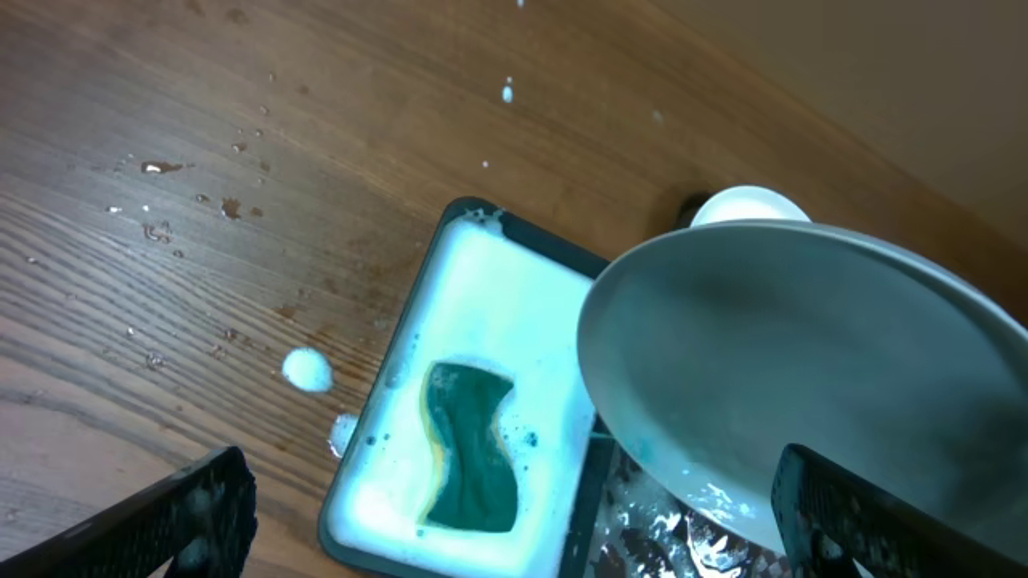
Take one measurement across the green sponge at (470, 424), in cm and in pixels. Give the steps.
Real span ≈ 11.9 cm
Edges: (470, 366), (470, 530)
Span in pixels = 530 - 366 = 164 px
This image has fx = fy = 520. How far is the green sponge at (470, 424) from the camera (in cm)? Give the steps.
Depth = focal length · real span / span in pixels = 520 · 11.9 / 164 = 37.7 cm
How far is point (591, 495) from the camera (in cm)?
41.2
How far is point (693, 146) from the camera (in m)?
0.56
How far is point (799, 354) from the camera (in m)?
0.21
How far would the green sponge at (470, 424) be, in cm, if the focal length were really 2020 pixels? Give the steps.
Depth = focal length · real span / span in pixels = 2020 · 11.9 / 164 = 146.6 cm
